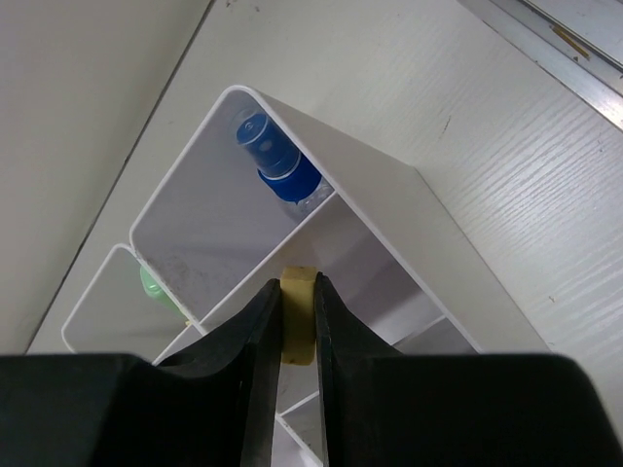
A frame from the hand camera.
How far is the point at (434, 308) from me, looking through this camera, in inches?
9 inches.

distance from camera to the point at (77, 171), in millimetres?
475 millimetres.

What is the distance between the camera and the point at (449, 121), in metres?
0.22 metres.

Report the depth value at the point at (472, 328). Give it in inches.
5 inches.

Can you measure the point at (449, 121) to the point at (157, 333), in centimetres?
23 centimetres.

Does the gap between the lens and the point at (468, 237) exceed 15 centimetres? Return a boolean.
True

